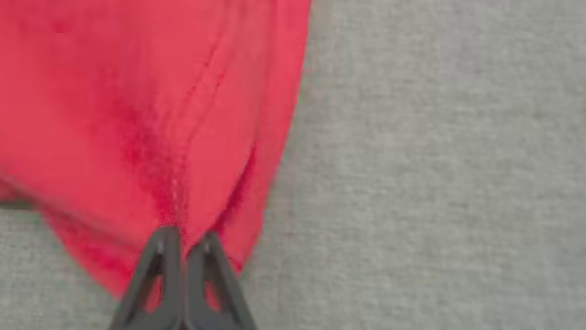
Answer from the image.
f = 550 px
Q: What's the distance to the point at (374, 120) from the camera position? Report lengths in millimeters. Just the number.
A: 167
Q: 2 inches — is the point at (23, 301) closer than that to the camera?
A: no
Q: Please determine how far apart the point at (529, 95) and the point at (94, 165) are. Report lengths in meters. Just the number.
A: 0.129
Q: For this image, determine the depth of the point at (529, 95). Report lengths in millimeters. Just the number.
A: 178
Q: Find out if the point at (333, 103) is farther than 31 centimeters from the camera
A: no
